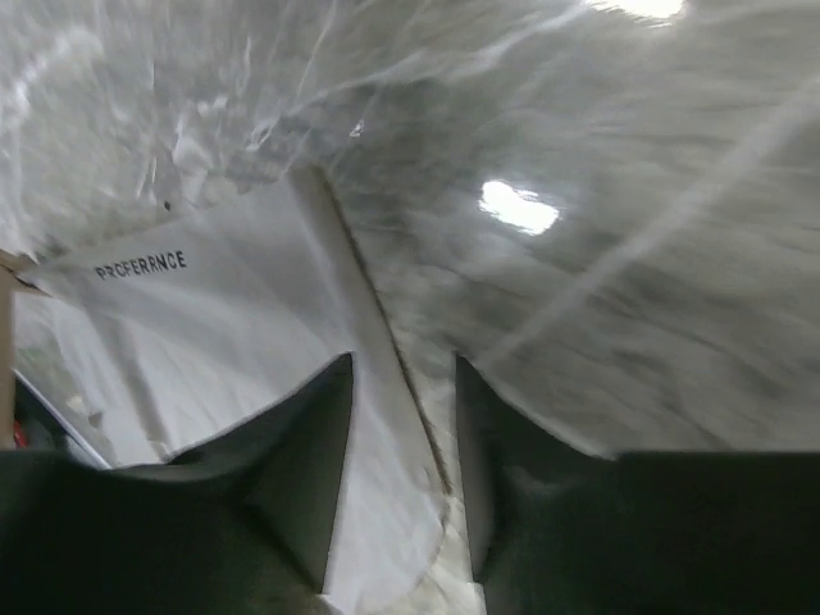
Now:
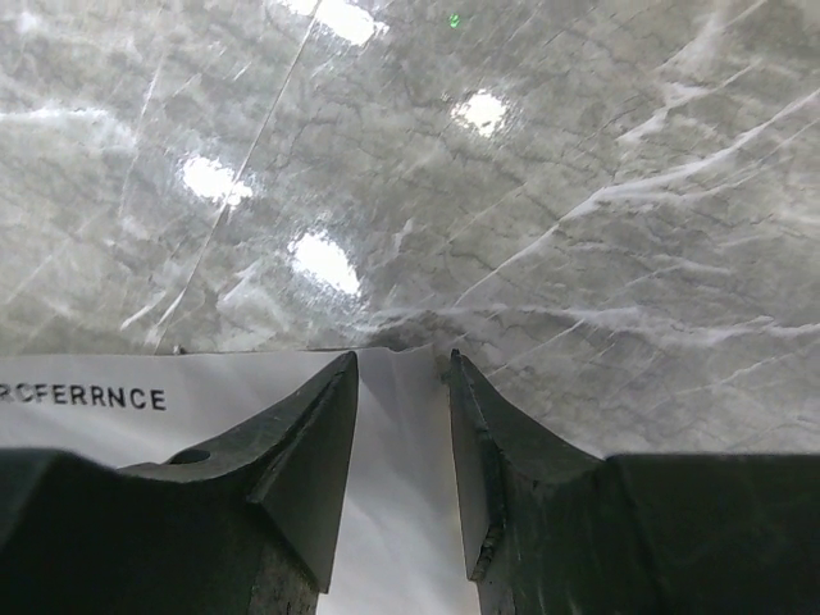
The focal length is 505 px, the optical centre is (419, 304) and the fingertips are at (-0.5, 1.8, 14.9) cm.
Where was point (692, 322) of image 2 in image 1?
[468, 48]
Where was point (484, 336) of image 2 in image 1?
[322, 125]
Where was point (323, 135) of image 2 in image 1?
out of view
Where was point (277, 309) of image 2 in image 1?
[202, 151]
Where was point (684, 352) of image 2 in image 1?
[474, 83]
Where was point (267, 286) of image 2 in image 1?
[191, 133]
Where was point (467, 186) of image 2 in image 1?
out of view
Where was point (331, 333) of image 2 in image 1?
[235, 160]
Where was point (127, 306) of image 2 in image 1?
[135, 179]
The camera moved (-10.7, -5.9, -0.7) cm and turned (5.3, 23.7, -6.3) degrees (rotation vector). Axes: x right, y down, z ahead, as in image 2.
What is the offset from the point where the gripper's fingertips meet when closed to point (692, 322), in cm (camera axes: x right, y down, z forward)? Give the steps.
In image 1: (468, 48)
Lens distortion: small
Without the rotation = (468, 48) rotated by (-5.3, -23.7, 6.3) degrees = (282, 92)
Parallax in x = 282 − 692 = -410 px
Pixels from centre = 282 − 419 = -137 px
Depth = (focal length × move right − pixels from centre × move ahead) / parallax = (505 × (-10.7) − (-137) × (-0.7)) / (-410) = (-5403.5 − 95.9) / (-410) = -5499.4 / (-410) = 13.4 cm
Right of the camera = (x − centre x) × depth / focal length = (692 − 419) × 13.4 / 505 = 7.2 cm
Down from the camera = (y − centre y) × depth / focal length = (322 − 304) × 13.4 / 505 = 0.5 cm
Offset = (right, down, depth) − fingertips = (7.2, 0.5, 13.4) − (-0.5, 1.8, 14.9) = (7.7, -1.3, -1.5) cm
Between the fingers? no
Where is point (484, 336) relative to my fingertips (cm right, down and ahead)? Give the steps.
In image 1: (322, 125)
Lens distortion: small
Without the rotation = (322, 125) rotated by (-5.3, -23.7, 6.3) degrees = (102, 126)
Parallax in x = 102 − 484 = -382 px
Pixels from centre = 102 − 419 = -317 px
Depth = (focal length × move right − pixels from centre × move ahead) / parallax = (505 × (-10.7) − (-317) × (-0.7)) / (-382) = (-5403.5 − 221.9) / (-382) = -5625.4 / (-382) = 14.7 cm
Right of the camera = (x − centre x) × depth / focal length = (484 − 419) × 14.7 / 505 = 1.9 cm
Down from the camera = (y − centre y) × depth / focal length = (336 − 304) × 14.7 / 505 = 0.9 cm
Offset = (right, down, depth) − fingertips = (1.9, 0.9, 14.7) − (-0.5, 1.8, 14.9) = (2.4, -0.9, -0.2) cm
Between the fingers? maybe
